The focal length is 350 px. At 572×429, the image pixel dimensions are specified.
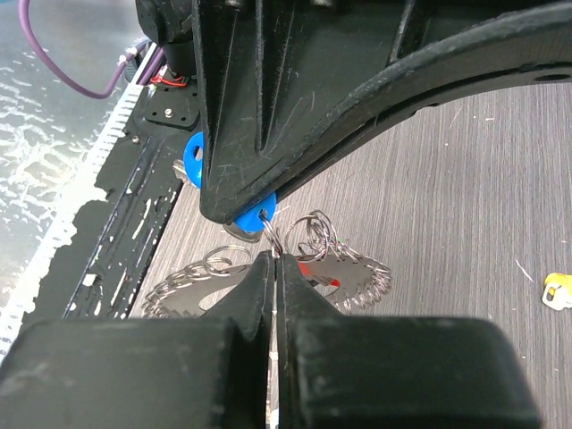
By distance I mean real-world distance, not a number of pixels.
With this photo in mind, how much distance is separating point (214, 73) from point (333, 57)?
41 millimetres

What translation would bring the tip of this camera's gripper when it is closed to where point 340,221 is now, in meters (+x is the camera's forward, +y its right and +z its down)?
(0.233, 0.066, -0.015)

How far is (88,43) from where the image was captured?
1.684 ft

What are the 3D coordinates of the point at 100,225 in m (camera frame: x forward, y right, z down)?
(0.394, -0.204, 0.008)

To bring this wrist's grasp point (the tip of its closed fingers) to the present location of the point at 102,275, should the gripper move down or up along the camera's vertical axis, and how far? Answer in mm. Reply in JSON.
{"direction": "down", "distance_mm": 43}

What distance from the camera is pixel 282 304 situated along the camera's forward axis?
0.091 metres

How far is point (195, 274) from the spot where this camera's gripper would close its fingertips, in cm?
4.2

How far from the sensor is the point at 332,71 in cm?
9.6

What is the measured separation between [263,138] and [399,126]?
1.177 feet

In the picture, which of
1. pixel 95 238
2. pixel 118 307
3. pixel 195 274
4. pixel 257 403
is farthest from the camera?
pixel 95 238

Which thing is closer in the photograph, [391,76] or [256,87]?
[391,76]

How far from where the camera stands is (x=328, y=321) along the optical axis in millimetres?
35

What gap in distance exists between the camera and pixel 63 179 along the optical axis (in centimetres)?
42.0

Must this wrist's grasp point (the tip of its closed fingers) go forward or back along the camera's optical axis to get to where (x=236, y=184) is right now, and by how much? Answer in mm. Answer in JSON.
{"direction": "back", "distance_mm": 28}

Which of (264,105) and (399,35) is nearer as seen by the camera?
(399,35)

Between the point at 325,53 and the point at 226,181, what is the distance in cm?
5.3

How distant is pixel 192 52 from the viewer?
16.57 inches

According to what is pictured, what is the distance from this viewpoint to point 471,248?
362 mm

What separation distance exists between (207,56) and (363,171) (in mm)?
317

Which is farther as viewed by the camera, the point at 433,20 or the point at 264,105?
the point at 264,105

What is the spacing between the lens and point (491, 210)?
0.377 m

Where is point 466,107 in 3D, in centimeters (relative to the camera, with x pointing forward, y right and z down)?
(43.0, 22.8, -13.7)

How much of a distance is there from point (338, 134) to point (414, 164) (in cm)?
33.7

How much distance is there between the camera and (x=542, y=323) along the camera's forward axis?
1.081ft

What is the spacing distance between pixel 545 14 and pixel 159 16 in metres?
0.384

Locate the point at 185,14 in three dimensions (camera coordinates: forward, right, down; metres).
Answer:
(0.361, -0.099, -0.211)

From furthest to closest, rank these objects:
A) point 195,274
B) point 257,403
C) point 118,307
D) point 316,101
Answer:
point 118,307
point 195,274
point 316,101
point 257,403
